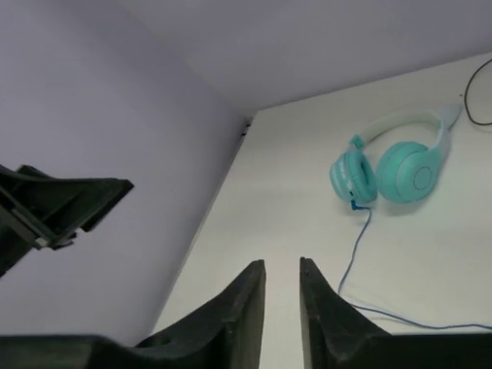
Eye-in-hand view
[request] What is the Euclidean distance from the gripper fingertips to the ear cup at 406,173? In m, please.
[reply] 0.391 meters
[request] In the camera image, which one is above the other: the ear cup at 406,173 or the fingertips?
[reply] the ear cup at 406,173
